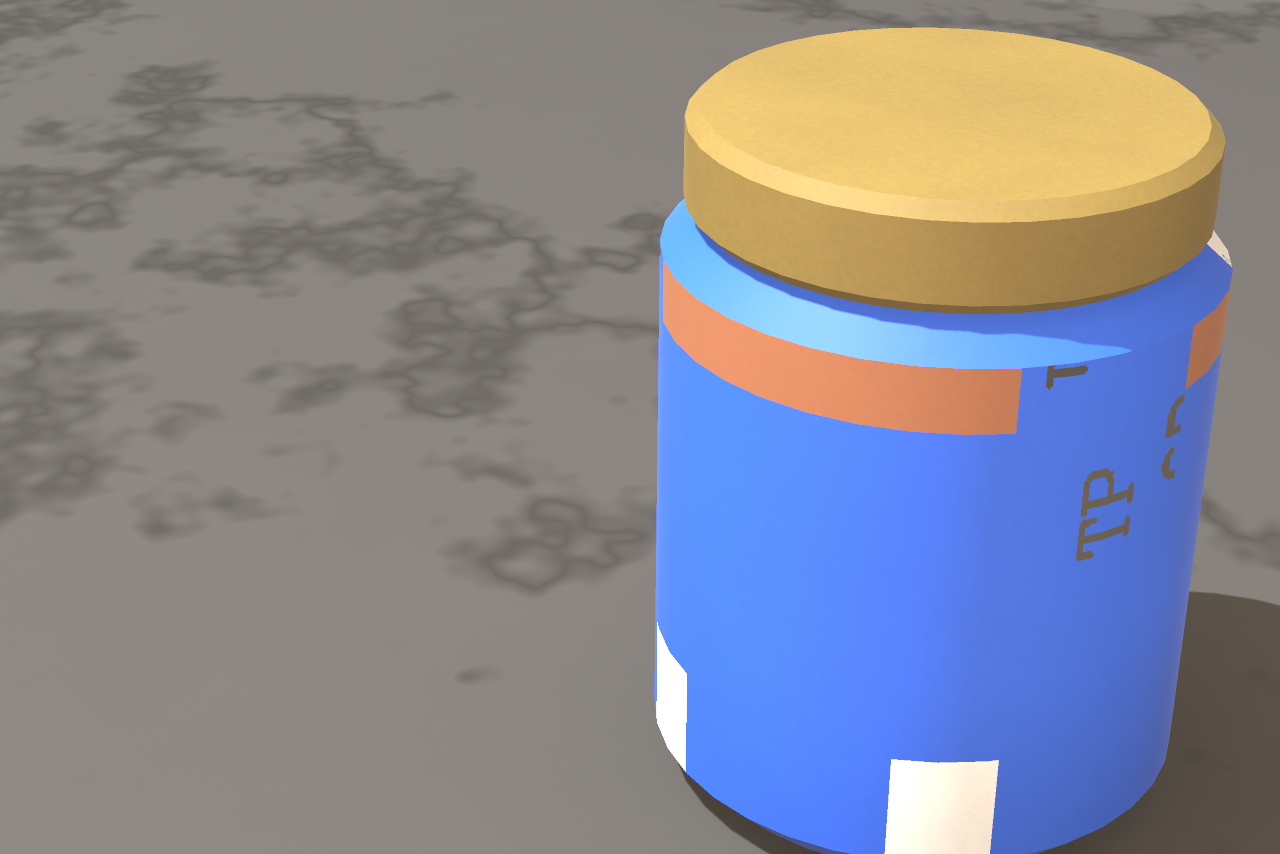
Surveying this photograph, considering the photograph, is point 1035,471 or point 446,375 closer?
point 1035,471

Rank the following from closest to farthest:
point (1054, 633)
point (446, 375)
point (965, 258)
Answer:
point (965, 258), point (1054, 633), point (446, 375)

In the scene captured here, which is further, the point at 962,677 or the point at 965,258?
the point at 962,677

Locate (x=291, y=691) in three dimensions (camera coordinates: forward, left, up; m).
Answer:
(0.366, 0.055, -0.042)

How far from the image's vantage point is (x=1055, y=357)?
0.286 m

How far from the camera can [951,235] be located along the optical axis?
280 millimetres

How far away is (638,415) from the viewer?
45.1 centimetres

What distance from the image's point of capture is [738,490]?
307 millimetres

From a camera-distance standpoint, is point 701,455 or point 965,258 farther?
point 701,455

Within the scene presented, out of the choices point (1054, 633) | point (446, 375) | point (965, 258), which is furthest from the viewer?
point (446, 375)

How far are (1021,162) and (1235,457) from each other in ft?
0.539

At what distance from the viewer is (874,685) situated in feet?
1.010

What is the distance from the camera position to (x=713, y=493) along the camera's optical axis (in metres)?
0.311

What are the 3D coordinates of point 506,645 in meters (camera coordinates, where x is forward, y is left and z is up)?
(0.378, 0.022, -0.035)

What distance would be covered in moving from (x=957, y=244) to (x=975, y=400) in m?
0.020

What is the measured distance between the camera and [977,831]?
0.317 metres

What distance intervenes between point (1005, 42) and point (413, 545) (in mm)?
139

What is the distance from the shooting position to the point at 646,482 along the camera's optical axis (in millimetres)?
427

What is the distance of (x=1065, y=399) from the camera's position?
28.9cm

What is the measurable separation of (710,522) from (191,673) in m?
0.102

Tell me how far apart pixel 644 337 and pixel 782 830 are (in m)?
0.175

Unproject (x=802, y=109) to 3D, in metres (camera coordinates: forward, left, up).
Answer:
(0.308, -0.021, 0.042)

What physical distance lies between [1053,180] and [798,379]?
4.0 centimetres
